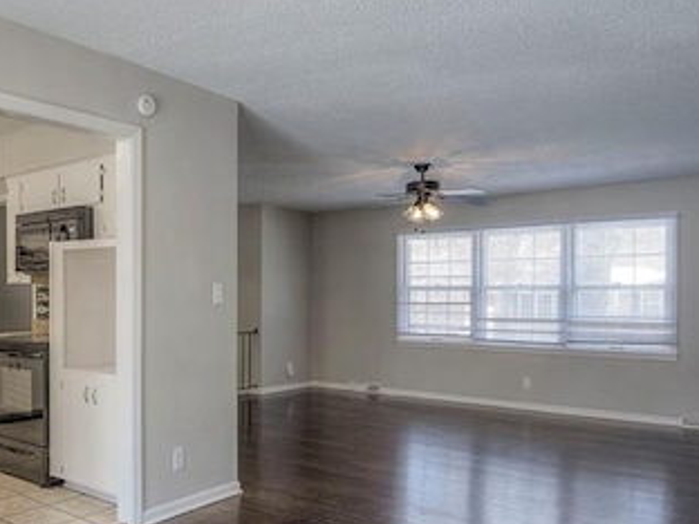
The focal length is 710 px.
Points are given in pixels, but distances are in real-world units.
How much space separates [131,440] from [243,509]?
871mm

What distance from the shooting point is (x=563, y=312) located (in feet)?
27.5

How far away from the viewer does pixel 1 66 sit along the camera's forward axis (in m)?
3.01

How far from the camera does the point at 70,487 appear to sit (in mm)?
4242

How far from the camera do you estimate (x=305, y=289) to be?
10004 millimetres

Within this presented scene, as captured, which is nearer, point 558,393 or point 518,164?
point 518,164

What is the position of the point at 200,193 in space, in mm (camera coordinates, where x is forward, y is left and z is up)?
(4159, 884, 401)

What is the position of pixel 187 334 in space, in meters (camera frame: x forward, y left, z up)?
(4.02, 0.94, -0.42)

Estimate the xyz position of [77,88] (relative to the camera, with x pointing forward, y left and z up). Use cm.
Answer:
(337, 132, 85)

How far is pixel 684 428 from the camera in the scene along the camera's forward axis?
296 inches

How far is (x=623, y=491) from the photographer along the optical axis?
499 centimetres

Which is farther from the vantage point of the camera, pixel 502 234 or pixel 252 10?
pixel 502 234

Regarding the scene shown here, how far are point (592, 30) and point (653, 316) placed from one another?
16.3 feet

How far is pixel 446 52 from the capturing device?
12.6 ft

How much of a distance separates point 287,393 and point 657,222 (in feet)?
14.9

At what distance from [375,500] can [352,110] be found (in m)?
2.50

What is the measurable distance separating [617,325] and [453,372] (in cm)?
186

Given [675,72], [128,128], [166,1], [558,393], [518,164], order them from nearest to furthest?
[166,1]
[128,128]
[675,72]
[518,164]
[558,393]

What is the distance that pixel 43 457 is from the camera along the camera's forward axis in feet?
14.1

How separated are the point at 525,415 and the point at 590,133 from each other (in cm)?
348

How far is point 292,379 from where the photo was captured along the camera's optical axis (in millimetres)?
9634

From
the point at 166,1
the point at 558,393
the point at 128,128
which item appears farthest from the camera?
the point at 558,393

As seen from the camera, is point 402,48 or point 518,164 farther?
point 518,164
